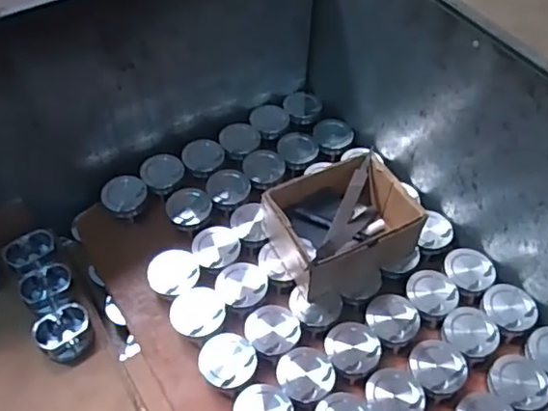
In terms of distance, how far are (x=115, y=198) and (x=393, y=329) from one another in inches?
19.65

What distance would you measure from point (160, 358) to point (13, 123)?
1.313 ft

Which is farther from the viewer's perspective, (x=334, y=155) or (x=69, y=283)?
(x=334, y=155)

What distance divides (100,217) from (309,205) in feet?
1.171

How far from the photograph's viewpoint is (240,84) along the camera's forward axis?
38.74 inches

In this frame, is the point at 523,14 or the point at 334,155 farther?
the point at 523,14

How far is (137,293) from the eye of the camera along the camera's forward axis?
0.852m

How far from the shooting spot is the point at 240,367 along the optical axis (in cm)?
74.8

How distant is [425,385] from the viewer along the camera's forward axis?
2.393 ft

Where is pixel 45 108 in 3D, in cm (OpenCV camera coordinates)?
(-33.1, -14.0, 79.9)

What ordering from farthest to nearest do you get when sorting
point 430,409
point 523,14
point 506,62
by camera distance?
point 523,14
point 430,409
point 506,62

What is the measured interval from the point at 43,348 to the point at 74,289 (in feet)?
0.333

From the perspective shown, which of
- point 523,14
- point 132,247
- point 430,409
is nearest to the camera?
point 430,409

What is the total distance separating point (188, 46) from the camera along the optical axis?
85.7 centimetres

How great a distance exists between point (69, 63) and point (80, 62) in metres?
0.015

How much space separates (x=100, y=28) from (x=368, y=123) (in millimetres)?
471

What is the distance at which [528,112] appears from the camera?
678mm

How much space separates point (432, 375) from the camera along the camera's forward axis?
29.20 inches

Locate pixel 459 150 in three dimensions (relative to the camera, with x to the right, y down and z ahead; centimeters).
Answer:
(27.1, -8.1, 81.0)

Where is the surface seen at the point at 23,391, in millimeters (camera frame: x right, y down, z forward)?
(-347, 257, 764)

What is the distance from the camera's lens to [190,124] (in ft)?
3.216

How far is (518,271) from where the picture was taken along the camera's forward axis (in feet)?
2.698

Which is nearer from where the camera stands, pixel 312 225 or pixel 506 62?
pixel 506 62
